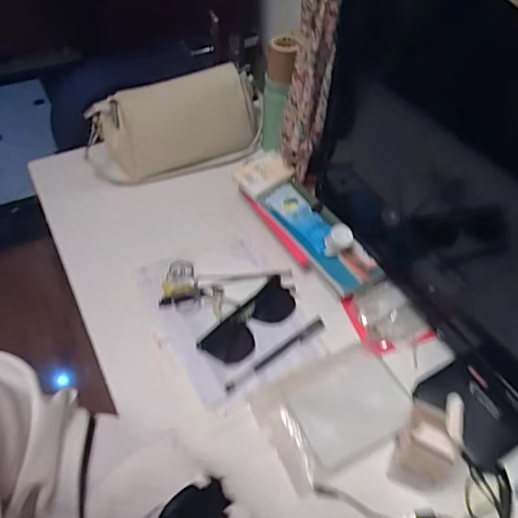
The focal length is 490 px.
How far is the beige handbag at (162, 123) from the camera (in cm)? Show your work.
Edge pixels: (84, 153), (262, 106)
Real size ≈ 26.8 cm
Size in the image = √((262 - 84)² + (153 - 106)²) = 184 px
Depth = focal length × real size / size in the image = 490 × 26.8 / 184 = 71.4 cm
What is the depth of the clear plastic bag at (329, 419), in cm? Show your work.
Edge pixels: (273, 447), (397, 377)
Real size ≈ 14.9 cm
Size in the image = √((397 - 273)² + (447 - 377)²) = 142 px
Depth = focal length × real size / size in the image = 490 × 14.9 / 142 = 51.4 cm
